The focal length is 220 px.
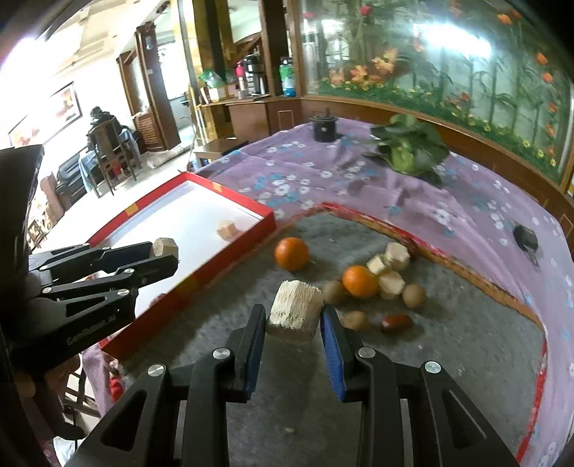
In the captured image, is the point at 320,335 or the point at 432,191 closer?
the point at 320,335

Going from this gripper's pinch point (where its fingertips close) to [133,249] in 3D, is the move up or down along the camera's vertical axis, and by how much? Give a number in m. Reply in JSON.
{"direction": "up", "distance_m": 0.042}

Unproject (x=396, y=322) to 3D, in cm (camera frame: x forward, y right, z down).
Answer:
(17.2, 9.4, 5.8)

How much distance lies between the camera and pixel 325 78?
1.080m

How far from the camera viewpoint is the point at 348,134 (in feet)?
1.708

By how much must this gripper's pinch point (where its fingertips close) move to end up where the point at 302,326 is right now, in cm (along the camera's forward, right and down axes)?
(-2.4, 0.5, -0.2)

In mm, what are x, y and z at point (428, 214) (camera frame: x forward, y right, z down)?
(276, 205, -60)

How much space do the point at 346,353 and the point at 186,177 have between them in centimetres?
44.2

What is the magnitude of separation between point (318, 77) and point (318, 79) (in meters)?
0.020

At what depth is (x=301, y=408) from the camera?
5.60 inches

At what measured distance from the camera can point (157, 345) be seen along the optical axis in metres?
0.181

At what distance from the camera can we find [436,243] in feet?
0.783

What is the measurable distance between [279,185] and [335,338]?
1.035 ft

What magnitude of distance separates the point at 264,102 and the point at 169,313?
59.55 inches

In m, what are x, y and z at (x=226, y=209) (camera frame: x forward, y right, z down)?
(0.323, -0.097, -0.070)

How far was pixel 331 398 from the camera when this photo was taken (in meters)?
0.145

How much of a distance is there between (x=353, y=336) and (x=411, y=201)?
0.293 m

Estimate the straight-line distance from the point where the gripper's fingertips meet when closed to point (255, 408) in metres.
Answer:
0.091

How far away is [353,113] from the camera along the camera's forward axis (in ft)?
3.599

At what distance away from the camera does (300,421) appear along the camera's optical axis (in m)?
0.135

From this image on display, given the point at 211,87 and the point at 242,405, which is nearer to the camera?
the point at 242,405

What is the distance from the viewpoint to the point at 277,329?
10.7 centimetres

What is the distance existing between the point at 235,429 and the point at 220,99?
2.134 m

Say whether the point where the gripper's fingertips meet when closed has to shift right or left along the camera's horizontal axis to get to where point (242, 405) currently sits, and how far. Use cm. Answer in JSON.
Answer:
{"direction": "left", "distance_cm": 3.9}

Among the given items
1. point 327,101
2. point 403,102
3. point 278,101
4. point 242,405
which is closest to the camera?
point 242,405

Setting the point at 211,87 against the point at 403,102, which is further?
the point at 211,87

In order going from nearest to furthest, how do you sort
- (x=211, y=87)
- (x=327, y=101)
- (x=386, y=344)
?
1. (x=386, y=344)
2. (x=327, y=101)
3. (x=211, y=87)
